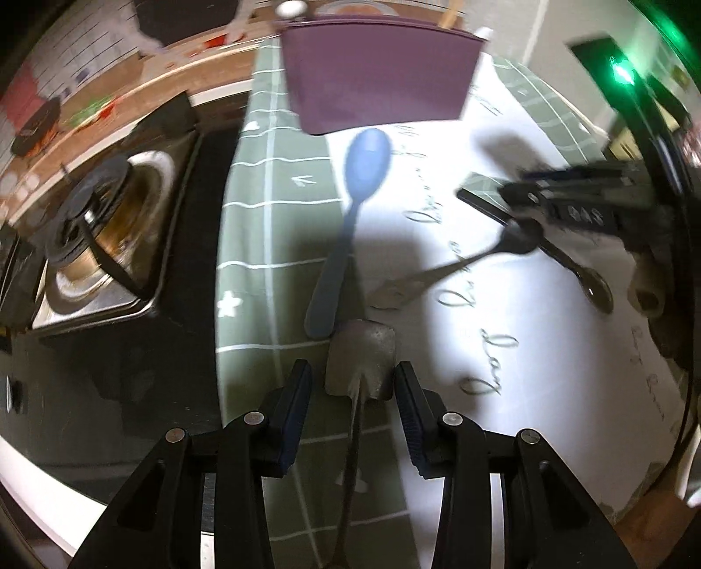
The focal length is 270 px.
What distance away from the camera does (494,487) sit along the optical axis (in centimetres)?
10.1

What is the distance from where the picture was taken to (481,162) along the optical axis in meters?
0.203

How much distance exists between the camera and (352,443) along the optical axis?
0.108 meters

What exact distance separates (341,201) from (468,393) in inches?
5.55

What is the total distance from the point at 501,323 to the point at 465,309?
2.5 cm

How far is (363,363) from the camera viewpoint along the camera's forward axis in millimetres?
118

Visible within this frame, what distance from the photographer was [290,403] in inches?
3.36

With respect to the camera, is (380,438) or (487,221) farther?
(487,221)

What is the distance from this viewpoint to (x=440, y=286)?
0.488 feet

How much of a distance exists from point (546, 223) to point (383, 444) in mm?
208

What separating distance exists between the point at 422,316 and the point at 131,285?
163mm

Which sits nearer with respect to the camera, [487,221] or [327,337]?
[327,337]

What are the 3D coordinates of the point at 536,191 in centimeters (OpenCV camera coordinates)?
(12.5, -7.1, 14.1)

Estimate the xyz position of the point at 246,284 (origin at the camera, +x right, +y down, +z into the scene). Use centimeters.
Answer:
(-5.7, -0.6, 13.7)

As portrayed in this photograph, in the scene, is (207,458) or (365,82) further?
(365,82)

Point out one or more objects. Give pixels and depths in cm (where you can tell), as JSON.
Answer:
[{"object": "small metal shovel-shaped spoon", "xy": [362, 366], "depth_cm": 11.7}, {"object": "dark-handled spoon", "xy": [587, 280]}, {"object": "purple utensil holder", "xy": [379, 72], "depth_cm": 16.1}, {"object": "gas stove burner", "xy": [101, 219]}, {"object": "metal fork", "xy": [447, 272], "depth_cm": 15.3}, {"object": "blue spoon", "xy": [351, 219], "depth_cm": 16.6}]

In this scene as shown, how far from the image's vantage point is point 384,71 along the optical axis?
0.161m

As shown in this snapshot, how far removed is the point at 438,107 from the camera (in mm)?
211
